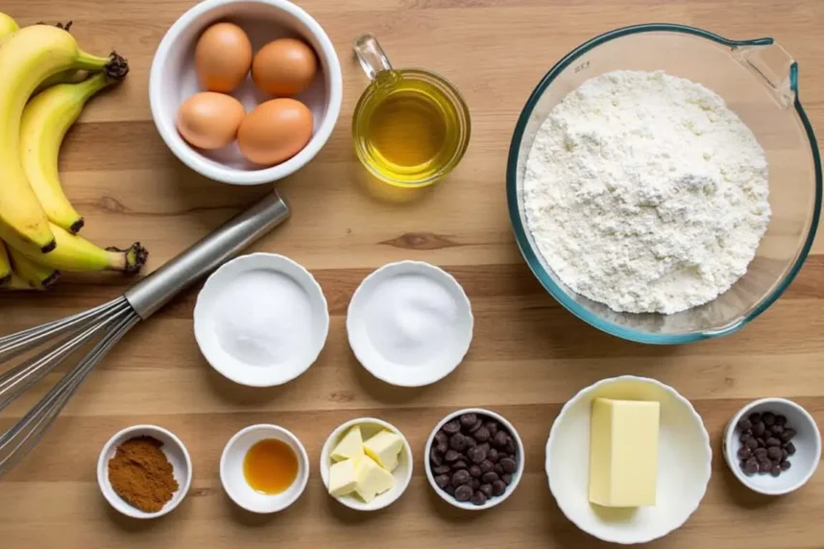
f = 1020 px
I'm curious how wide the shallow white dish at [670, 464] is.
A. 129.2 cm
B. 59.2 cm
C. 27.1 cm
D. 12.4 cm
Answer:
D
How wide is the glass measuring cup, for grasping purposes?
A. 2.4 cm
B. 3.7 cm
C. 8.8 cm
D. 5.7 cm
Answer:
C
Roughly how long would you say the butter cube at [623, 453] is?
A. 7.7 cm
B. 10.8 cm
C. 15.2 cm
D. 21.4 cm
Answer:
A
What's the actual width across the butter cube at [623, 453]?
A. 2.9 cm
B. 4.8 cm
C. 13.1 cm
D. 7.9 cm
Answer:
B
